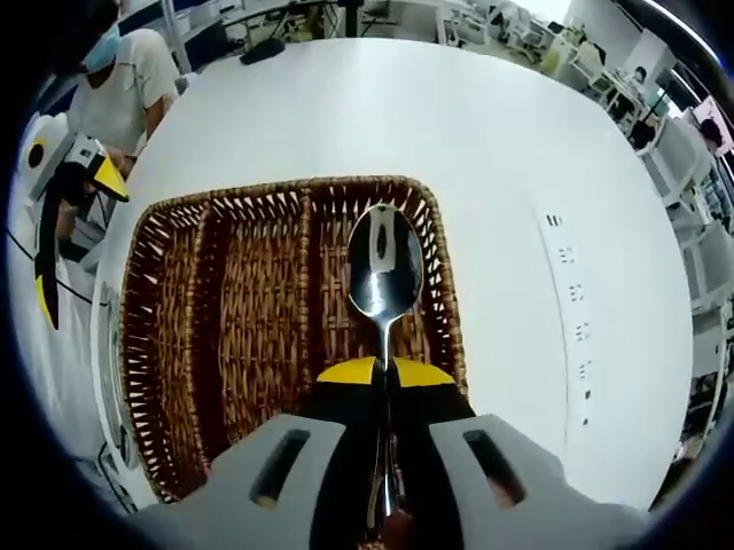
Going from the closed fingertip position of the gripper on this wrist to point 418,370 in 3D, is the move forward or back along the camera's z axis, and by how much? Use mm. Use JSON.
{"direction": "back", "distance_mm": 33}

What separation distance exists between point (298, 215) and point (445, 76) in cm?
34.5

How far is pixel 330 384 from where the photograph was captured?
0.265ft

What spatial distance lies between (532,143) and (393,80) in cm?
21.8

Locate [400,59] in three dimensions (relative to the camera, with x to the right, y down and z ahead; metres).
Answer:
(0.038, -0.357, 0.326)

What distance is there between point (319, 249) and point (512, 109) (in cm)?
36.2

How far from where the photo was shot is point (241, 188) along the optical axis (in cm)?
14.6

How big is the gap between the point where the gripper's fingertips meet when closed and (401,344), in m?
0.024

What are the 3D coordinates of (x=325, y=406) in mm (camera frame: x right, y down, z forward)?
(-18, 49, 67)

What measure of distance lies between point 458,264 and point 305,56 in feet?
1.491

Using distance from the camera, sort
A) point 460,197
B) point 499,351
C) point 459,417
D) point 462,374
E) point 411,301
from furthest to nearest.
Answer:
point 460,197 → point 499,351 → point 411,301 → point 462,374 → point 459,417

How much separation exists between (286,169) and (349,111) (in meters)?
0.110

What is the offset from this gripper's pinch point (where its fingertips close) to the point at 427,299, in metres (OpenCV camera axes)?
(0.021, -0.027, 0.032)

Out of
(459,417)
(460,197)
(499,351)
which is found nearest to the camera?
(459,417)

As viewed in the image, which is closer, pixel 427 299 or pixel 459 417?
pixel 459 417

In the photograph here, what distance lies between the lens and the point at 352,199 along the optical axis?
16.7cm

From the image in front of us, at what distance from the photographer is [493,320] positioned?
167 millimetres

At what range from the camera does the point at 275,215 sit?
17.4 cm

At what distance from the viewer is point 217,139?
233mm

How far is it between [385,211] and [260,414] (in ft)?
0.531

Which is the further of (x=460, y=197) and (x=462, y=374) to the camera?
(x=460, y=197)

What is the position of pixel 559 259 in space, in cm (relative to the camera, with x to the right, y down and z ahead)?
(18.2, 0.2, 19.8)

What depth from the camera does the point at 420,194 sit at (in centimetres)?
15.3

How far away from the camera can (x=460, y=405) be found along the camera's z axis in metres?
0.067

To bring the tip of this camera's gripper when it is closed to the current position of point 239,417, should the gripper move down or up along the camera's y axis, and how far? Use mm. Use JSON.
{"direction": "down", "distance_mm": 59}

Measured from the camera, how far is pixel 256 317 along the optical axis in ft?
0.502

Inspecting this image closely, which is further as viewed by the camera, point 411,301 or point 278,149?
point 278,149
